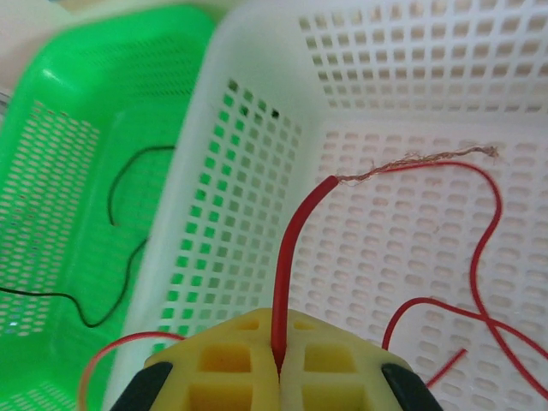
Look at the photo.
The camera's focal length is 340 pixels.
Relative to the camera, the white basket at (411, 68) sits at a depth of 0.19 meters.
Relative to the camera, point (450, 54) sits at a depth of 0.17 meters.
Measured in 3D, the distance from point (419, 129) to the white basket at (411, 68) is 0.05 meters.
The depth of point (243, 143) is 0.22 meters.
